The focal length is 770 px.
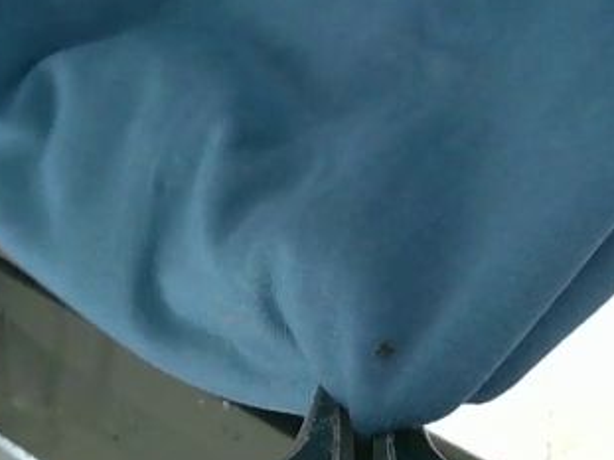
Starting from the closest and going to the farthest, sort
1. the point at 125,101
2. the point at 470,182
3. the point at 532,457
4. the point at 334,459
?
1. the point at 334,459
2. the point at 470,182
3. the point at 125,101
4. the point at 532,457

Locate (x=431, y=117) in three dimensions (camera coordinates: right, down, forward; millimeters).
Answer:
(28, -25, 172)

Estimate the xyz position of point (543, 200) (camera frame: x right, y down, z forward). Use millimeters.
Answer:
(48, -6, 155)

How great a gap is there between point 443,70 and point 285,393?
3.21 inches

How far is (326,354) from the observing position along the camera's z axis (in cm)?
13.0

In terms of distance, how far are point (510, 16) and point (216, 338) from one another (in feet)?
0.327

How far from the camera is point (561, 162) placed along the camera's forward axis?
15.8 centimetres

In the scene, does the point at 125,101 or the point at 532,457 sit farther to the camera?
the point at 532,457

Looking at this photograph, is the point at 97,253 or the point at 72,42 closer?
the point at 97,253

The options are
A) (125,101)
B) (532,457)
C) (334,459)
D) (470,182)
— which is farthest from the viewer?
(532,457)

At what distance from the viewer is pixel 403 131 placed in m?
0.171

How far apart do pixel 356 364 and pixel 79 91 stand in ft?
0.321

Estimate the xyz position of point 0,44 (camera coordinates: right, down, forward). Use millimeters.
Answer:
(-71, -43, 190)

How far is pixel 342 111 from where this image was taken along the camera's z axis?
0.585 ft

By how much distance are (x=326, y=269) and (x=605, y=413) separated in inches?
6.22

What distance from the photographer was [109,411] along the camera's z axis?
0.396 metres

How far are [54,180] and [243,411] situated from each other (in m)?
0.195

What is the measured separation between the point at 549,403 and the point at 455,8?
14.3 centimetres

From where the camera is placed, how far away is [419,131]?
170 mm

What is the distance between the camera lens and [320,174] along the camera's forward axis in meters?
0.165

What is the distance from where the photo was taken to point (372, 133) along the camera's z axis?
173 millimetres

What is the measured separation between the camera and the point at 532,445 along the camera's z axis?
0.879 feet

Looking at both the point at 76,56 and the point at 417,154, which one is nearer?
the point at 417,154
